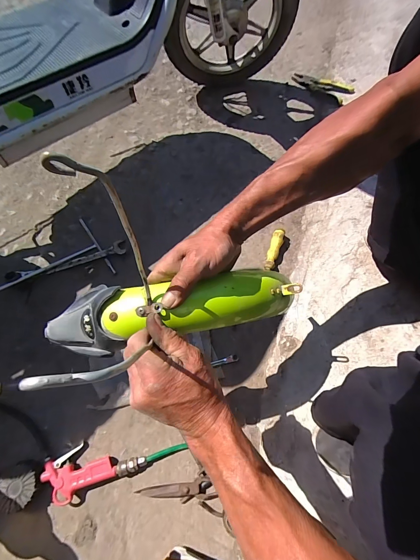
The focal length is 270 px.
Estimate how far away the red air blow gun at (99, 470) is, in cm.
49.9
